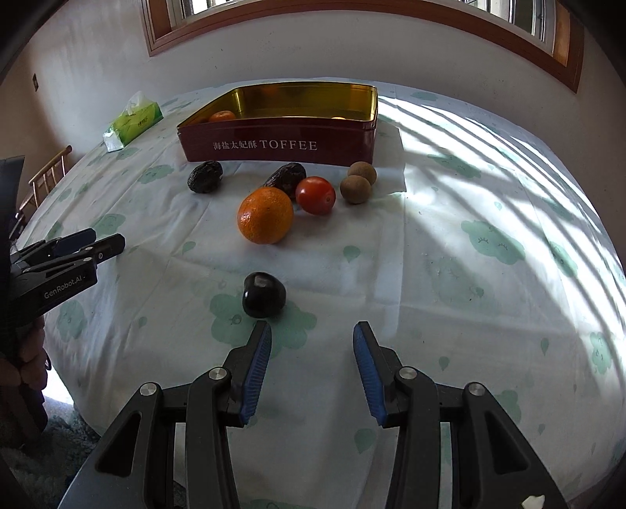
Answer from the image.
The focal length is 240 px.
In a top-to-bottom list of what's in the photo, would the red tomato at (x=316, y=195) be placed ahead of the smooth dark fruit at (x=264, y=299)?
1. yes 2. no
1
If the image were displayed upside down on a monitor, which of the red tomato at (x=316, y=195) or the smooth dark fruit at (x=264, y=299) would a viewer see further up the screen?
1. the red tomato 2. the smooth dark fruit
2
